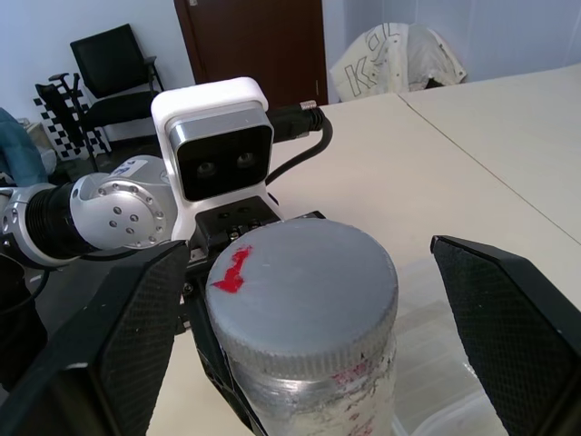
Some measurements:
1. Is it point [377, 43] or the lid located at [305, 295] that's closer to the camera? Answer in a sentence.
Out of point [377, 43] and the lid located at [305, 295], closest to the camera is the lid located at [305, 295].
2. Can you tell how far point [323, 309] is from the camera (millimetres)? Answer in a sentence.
The camera's distance to point [323, 309] comes out to 84 mm.
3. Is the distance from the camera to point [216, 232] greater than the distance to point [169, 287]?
Yes
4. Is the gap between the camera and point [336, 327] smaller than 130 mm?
Yes
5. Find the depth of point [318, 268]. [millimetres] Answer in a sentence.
The distance between the lens and point [318, 268] is 94 mm.
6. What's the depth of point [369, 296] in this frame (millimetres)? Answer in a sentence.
From where the picture was taken, point [369, 296] is about 86 mm away.
